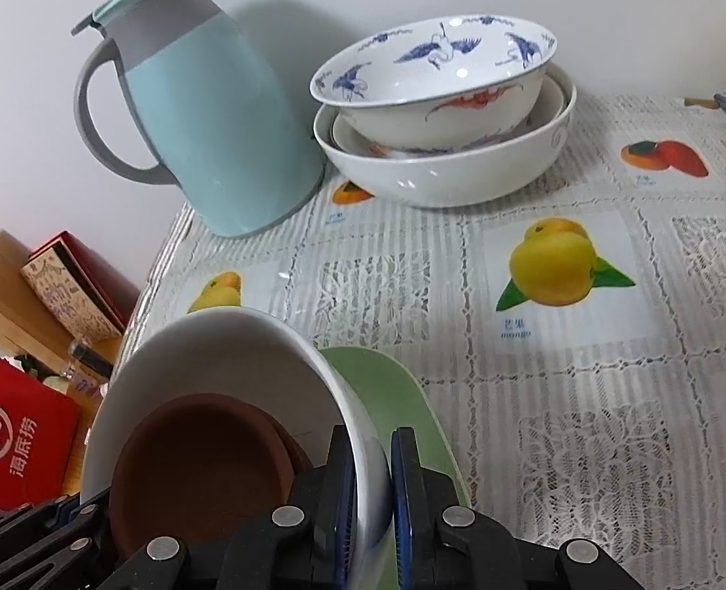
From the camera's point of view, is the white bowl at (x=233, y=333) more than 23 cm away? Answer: no
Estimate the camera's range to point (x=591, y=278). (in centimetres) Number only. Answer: 20.8
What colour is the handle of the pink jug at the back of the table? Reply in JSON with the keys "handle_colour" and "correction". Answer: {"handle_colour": "grey", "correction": "The jug is light blue-green, not pink."}
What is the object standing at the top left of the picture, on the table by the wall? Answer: It is a jug with a handle, probably a thermal one.
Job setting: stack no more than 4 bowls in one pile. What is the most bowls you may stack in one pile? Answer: 4 bowls
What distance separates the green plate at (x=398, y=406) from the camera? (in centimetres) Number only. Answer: 16.3
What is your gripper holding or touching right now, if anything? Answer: The rim of a white bowl
